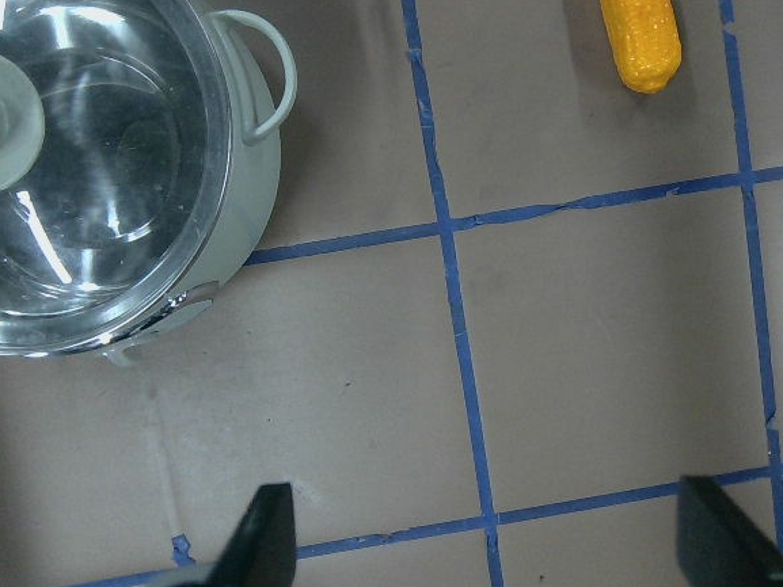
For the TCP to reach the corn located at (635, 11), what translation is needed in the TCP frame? right by 126 mm, up by 209 mm, forward by 293 mm
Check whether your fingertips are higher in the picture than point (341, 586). yes
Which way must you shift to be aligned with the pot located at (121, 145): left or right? left
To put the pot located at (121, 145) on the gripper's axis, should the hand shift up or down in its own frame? up
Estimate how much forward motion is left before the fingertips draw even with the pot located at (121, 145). 269 mm
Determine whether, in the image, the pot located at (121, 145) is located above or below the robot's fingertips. above
